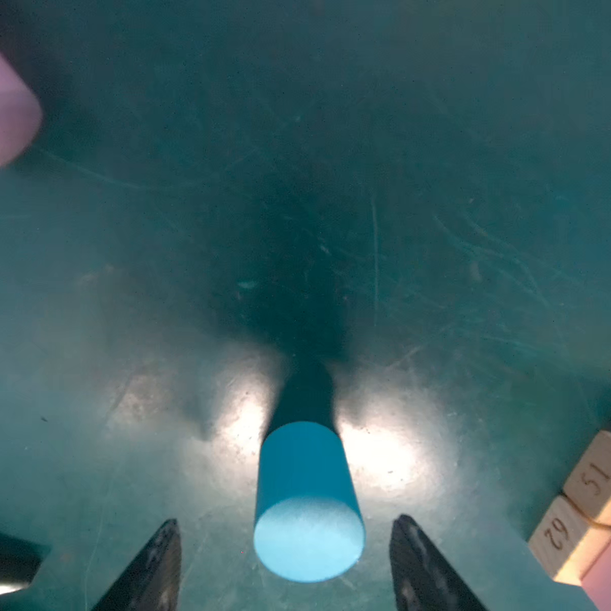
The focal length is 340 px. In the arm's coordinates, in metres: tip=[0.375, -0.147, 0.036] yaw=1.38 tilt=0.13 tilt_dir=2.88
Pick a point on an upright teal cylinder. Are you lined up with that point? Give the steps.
Upright teal cylinder: at (306, 477)
Spot straight below the gripper: (282, 539)
Error right in the image ~ 0.006 m
Error up in the image ~ 0.015 m
Image right, in the arm's axes = (cos(yaw), sin(yaw)) = (cos(1.38), sin(1.38)) = (0.190, 0.982)
Image up, in the arm's axes = (-sin(yaw), cos(yaw)) = (-0.982, 0.190)
Move = error right * image right + error up * image up = 0.006 * (0.190, 0.982) + 0.015 * (-0.982, 0.190) = (-0.014, 0.009) m
Goal = tip + move = (0.375, -0.147) + (-0.014, 0.009) = (0.361, -0.138) m
Length of the move = sqrt((-0.014)**2 + 0.009**2) = 0.017 m
Lined up (within 0.02 m)? 0.017 < 0.02, so yes
